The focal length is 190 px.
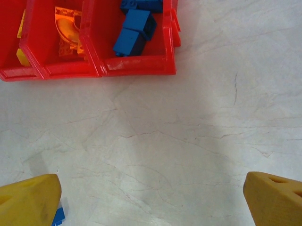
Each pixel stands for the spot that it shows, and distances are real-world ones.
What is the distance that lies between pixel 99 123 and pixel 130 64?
11.9 centimetres

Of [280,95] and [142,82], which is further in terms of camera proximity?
[142,82]

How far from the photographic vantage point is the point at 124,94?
0.310m

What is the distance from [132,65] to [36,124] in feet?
0.807

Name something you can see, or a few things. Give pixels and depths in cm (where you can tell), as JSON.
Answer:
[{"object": "blue bricks", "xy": [137, 28], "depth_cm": 27.5}, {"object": "loose blue lego", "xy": [58, 216]}]

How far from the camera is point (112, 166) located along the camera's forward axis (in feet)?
0.983

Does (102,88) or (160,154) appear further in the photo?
(102,88)

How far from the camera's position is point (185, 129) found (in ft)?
0.878

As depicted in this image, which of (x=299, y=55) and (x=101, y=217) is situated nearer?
(x=299, y=55)

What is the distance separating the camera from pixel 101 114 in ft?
1.051

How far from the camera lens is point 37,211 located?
7.6 centimetres

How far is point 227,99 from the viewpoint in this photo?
25.4 centimetres

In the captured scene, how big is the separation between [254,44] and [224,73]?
54 millimetres

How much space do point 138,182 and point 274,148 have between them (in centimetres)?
18.9

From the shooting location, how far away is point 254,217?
87 mm

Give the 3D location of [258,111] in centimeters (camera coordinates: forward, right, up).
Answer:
(23.9, 14.1, 0.4)

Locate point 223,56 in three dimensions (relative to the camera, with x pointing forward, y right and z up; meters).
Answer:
(0.263, 0.107, 0.081)

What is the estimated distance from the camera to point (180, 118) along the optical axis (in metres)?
0.272
